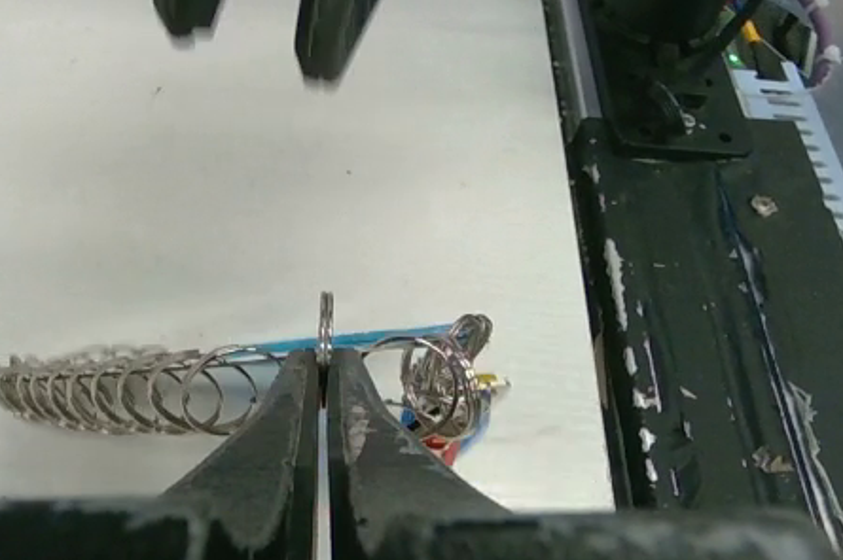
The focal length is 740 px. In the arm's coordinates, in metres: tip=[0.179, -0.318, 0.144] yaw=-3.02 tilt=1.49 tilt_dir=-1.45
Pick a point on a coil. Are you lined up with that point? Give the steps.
Coil: pixel (99, 390)
Going straight down, the gripper lands at: (324, 538)
Offset right in the image ≈ -0.079 m
Offset up in the image ≈ 0.045 m
Image right, in the arm's axes = (cos(yaw), sin(yaw)) = (cos(-3.02), sin(-3.02)) = (-0.993, -0.121)
Image up, in the arm's axes = (-sin(yaw), cos(yaw)) = (0.121, -0.993)
Move = offset right × image right + offset up × image up = -0.079 × (-0.993, -0.121) + 0.045 × (0.121, -0.993) = (0.084, -0.035) m
Goal = tip + move = (0.179, -0.318) + (0.084, -0.035) = (0.263, -0.353) m
Distance to move = √(0.084² + (-0.035)²) = 0.091 m
Lined up (within 0.02 m)? 0.091 ≥ 0.02, so no
